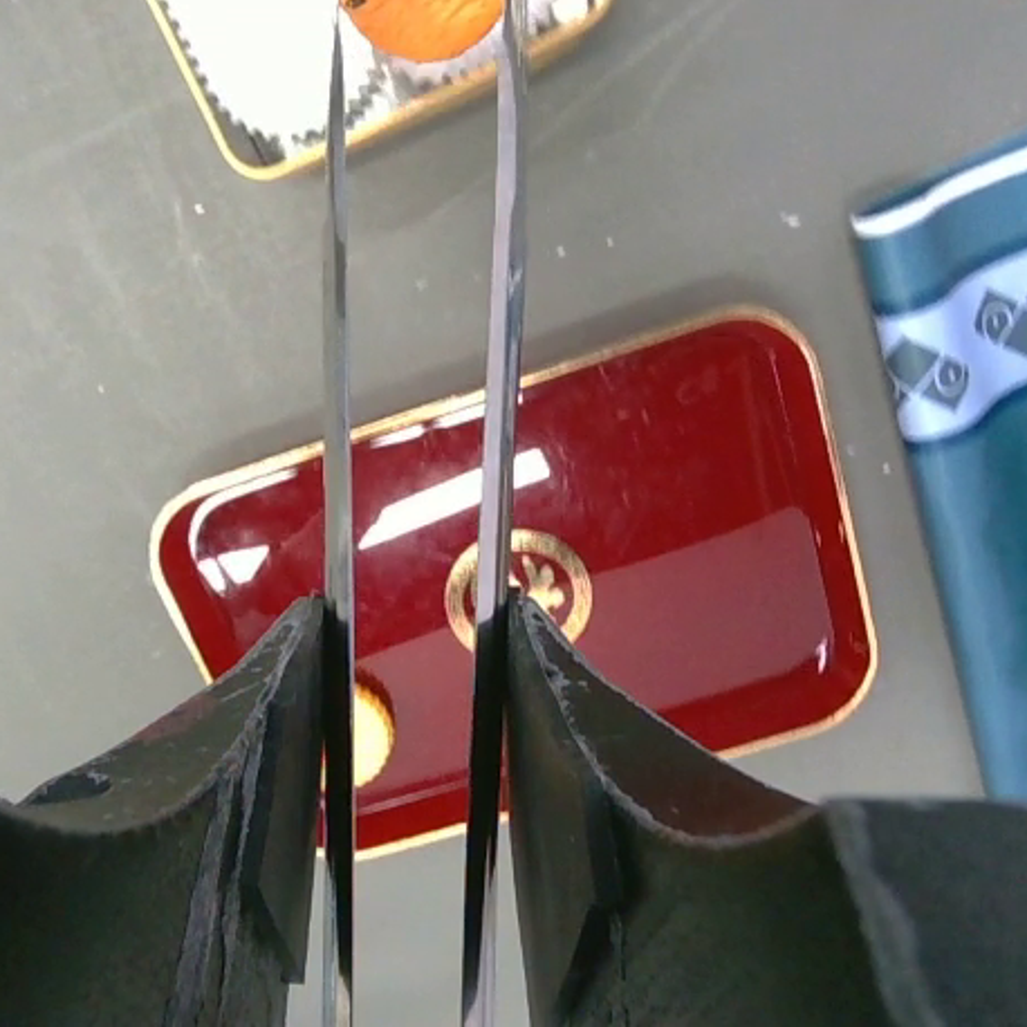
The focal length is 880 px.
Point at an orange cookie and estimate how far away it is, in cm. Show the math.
Position in the image: (424, 5)
Edge pixels: (344, 6), (501, 6)
Span in pixels = 501 - 344 = 157 px
Actual span ≈ 3.8 cm
Depth = focal length * actual span / span in pixels = 880 * 3.8 / 157 = 21.3 cm
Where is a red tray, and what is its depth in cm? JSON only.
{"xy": [682, 539], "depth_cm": 32.8}
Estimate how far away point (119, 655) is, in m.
0.349
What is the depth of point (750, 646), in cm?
34.3
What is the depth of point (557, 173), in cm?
28.8
